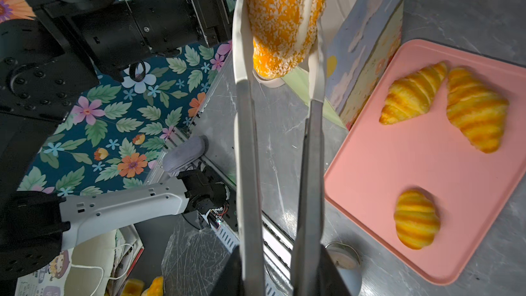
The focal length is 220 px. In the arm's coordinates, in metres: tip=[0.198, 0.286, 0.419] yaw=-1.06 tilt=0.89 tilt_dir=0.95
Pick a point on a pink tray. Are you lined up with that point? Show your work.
Pink tray: pixel (388, 159)
Where the gripper would land if lowered straight down: (369, 217)
Offset right in the picture ≈ 0.050 m
Offset up in the picture ≈ 0.105 m
Picture right, in the arm's axes = (cos(yaw), sin(yaw)) = (cos(-1.06), sin(-1.06)) = (0.489, -0.872)
Picture up, in the arm's axes = (-sin(yaw), cos(yaw)) = (0.872, 0.489)
Move = offset right × picture right + offset up × picture up = 0.050 × (0.489, -0.872) + 0.105 × (0.872, 0.489) = (0.116, 0.008) m
New position = tip + move = (0.198, 0.286) + (0.116, 0.008) = (0.314, 0.294) m
Distance to move = √(0.116² + 0.008²) = 0.116 m
Lined up (within 0.02 m)? 0.116 ≥ 0.02, so no
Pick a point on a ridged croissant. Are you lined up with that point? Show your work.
Ridged croissant: pixel (476, 105)
Where the gripper would land if lowered straight down: (369, 217)
Offset right in the picture ≈ 0.192 m
Offset up in the picture ≈ 0.167 m
Picture right, in the arm's axes = (cos(yaw), sin(yaw)) = (cos(-1.06), sin(-1.06)) = (0.489, -0.872)
Picture up, in the arm's axes = (-sin(yaw), cos(yaw)) = (0.872, 0.489)
Move = offset right × picture right + offset up × picture up = 0.192 × (0.489, -0.872) + 0.167 × (0.872, 0.489) = (0.240, -0.086) m
New position = tip + move = (0.198, 0.286) + (0.240, -0.086) = (0.438, 0.200) m
Distance to move = √(0.240² + (-0.086)²) = 0.255 m
Lined up (within 0.02 m)? 0.255 ≥ 0.02, so no
